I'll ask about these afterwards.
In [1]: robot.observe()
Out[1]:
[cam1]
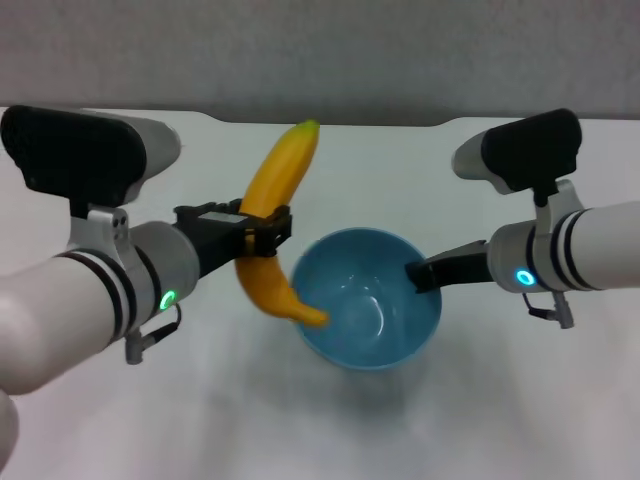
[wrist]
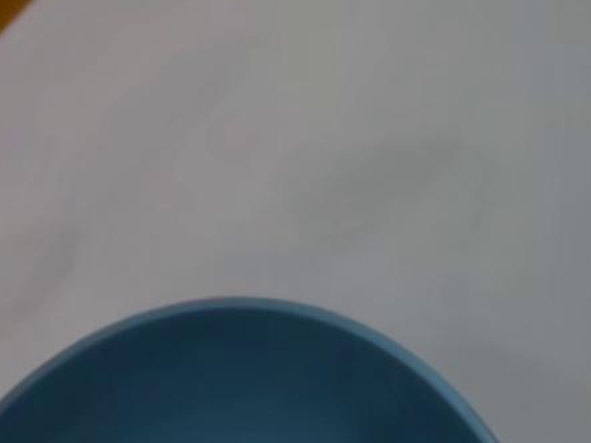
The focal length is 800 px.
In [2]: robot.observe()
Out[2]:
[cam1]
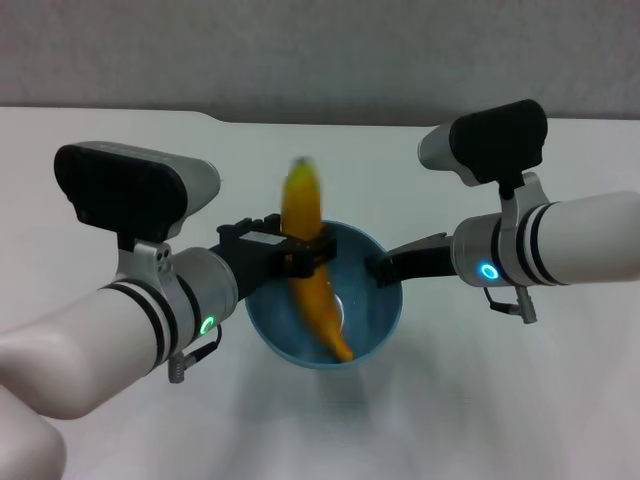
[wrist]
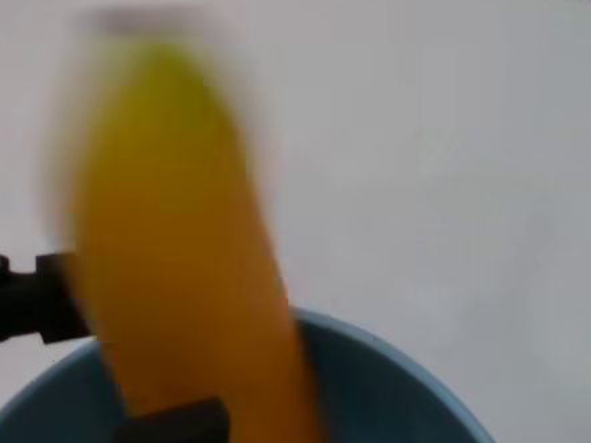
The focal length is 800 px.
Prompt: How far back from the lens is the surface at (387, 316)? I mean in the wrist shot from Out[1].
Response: 31.5 cm

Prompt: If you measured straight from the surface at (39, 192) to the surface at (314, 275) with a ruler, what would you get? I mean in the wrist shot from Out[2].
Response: 17.3 cm

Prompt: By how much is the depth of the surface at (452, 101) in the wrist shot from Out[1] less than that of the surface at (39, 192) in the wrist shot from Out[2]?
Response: 6.2 cm

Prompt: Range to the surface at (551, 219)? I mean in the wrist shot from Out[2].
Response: 35.9 cm

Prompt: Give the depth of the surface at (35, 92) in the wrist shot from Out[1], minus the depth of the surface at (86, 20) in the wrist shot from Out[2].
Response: -12.5 cm

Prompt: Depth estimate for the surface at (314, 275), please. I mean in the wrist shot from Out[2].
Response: 36.9 cm

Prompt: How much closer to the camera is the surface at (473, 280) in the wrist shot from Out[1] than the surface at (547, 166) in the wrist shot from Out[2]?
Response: 6.4 cm

